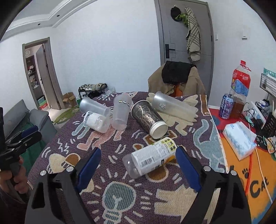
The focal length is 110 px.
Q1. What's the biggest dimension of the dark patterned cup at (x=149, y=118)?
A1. close to 156 mm

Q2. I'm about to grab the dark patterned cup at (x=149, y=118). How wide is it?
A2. 71 mm wide.

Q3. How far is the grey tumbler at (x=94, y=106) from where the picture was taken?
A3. Its depth is about 454 mm.

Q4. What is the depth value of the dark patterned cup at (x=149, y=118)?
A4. 337 mm, roughly.

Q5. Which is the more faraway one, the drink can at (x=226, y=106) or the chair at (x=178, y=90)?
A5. the chair

